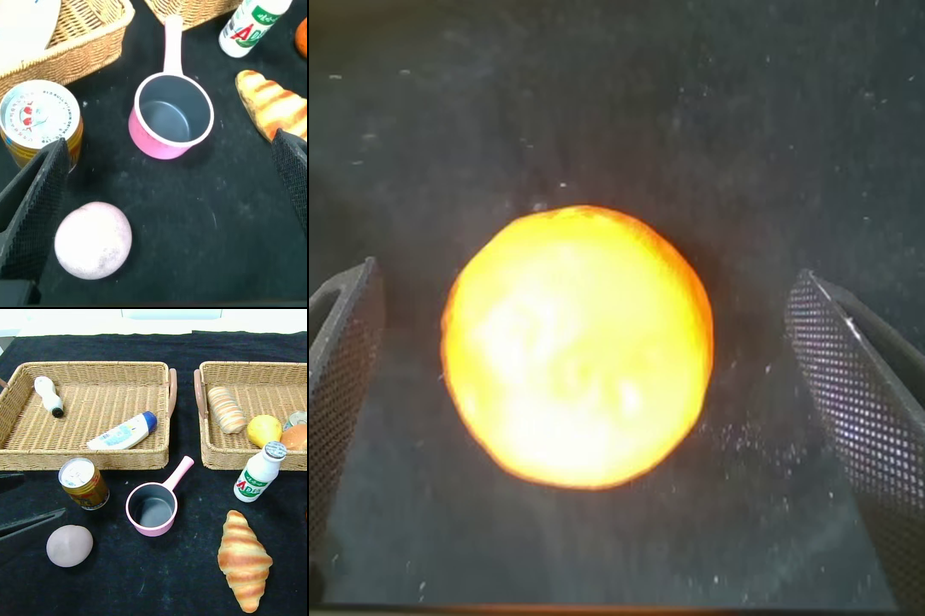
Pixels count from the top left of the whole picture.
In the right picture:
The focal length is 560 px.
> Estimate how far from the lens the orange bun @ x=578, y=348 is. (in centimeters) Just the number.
11.9
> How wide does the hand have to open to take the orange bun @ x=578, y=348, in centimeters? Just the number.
6.5
